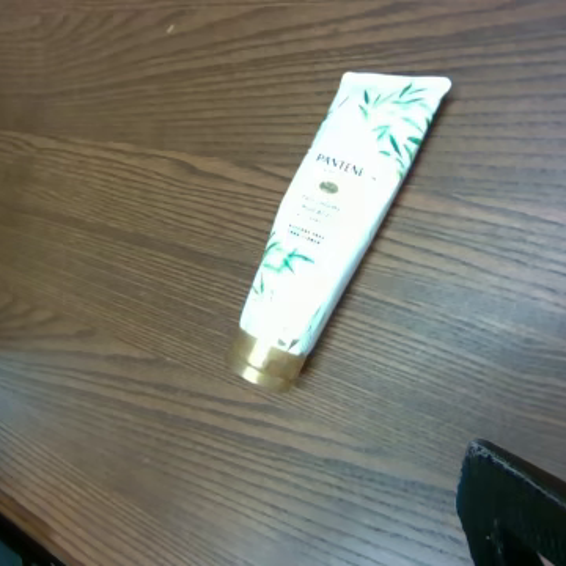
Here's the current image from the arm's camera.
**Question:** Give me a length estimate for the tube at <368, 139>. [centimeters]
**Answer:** 21.4 cm

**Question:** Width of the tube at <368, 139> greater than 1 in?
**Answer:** Yes

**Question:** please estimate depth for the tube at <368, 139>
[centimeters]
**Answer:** 31.2 cm

